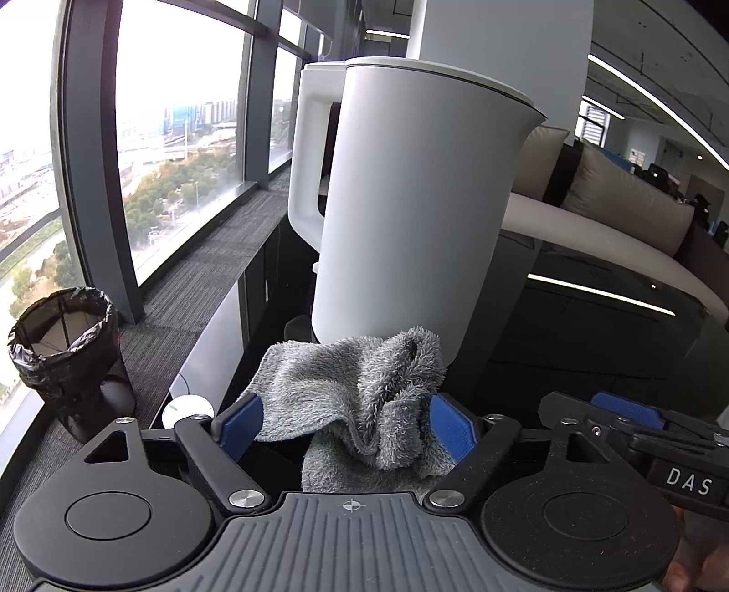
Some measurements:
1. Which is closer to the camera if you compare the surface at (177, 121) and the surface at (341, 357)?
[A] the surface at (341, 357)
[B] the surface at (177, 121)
A
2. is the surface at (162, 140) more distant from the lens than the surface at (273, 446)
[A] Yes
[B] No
A
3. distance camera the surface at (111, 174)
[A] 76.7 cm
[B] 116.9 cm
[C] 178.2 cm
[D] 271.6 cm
A
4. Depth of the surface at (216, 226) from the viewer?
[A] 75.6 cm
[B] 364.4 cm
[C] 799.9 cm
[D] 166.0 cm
D
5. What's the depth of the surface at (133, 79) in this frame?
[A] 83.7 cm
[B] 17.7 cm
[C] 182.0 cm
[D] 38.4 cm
A
